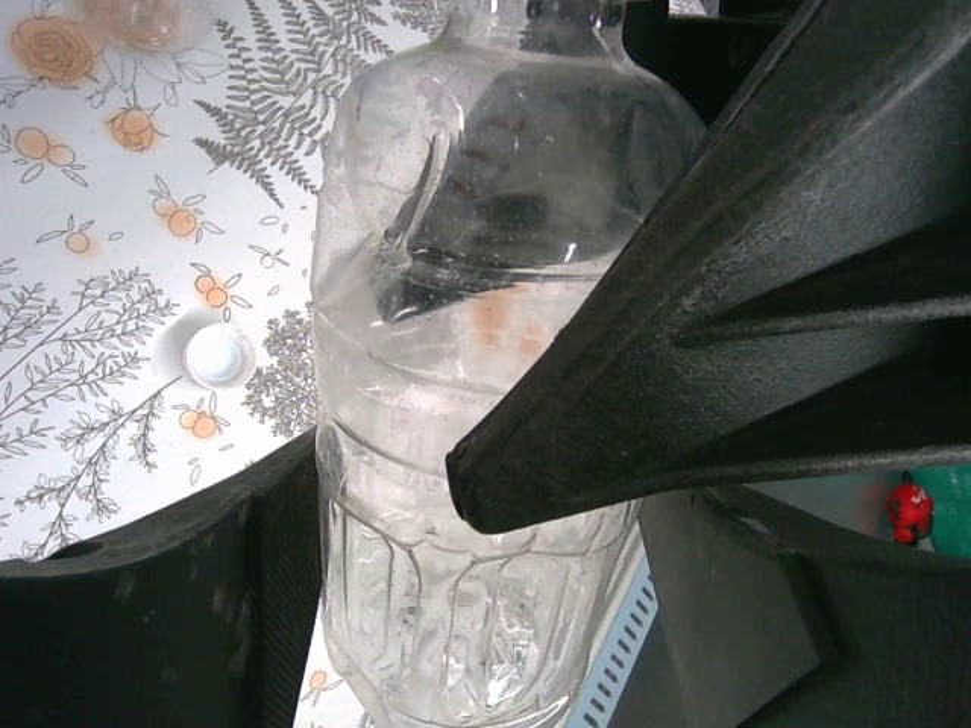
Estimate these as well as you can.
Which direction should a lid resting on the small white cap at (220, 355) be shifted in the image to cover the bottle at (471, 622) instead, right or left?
right
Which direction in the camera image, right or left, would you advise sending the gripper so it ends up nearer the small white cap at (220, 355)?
left
